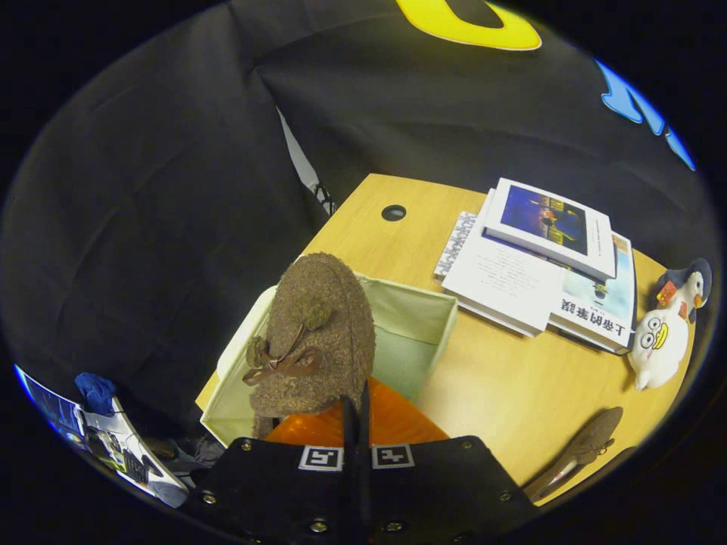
Measured in 3D, the distance from the spot at pixel (x=291, y=434) to the spot at pixel (x=441, y=374) is 12 inches.
In this photo, of the spot at pixel (x=441, y=374) and the spot at pixel (x=395, y=188), the more distant one is the spot at pixel (x=395, y=188).
The Euclidean distance from the spot at pixel (x=515, y=272) to the spot at pixel (x=488, y=177) measures 13 inches.
From the camera's viewpoint, the farther of the spot at pixel (x=309, y=363) and the spot at pixel (x=488, y=177) is the spot at pixel (x=488, y=177).
Comparing how far the spot at pixel (x=515, y=272) and the spot at pixel (x=291, y=434) are from the camera, the farther is the spot at pixel (x=515, y=272).
The camera is separated from the spot at pixel (x=246, y=270) by 33 inches.
